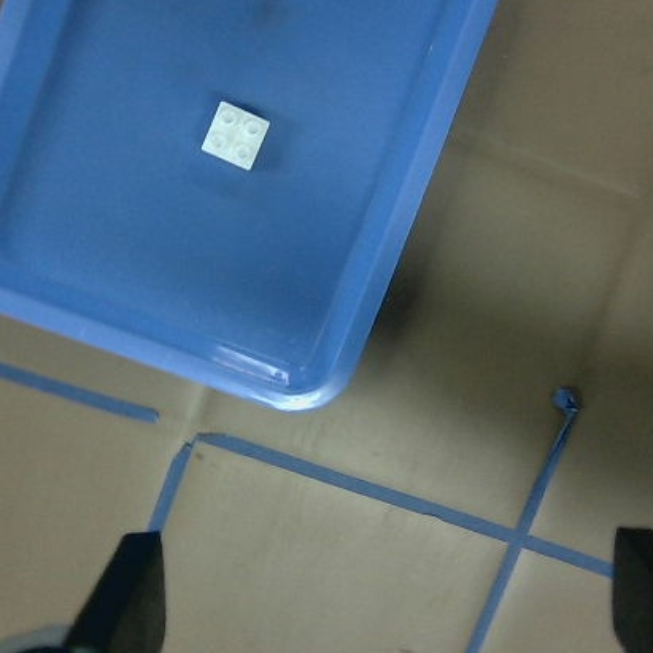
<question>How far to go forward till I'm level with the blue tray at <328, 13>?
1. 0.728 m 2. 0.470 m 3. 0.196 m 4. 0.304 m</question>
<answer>4.</answer>
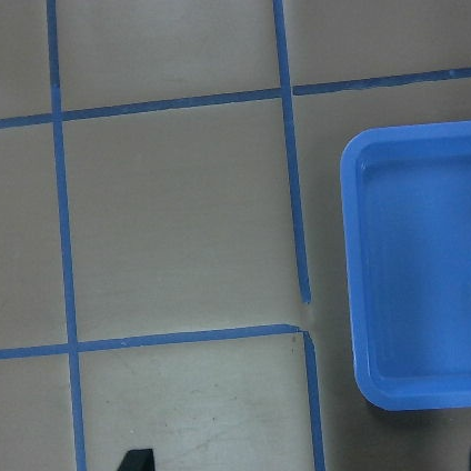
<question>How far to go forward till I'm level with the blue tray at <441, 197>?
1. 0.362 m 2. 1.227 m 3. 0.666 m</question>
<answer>1.</answer>
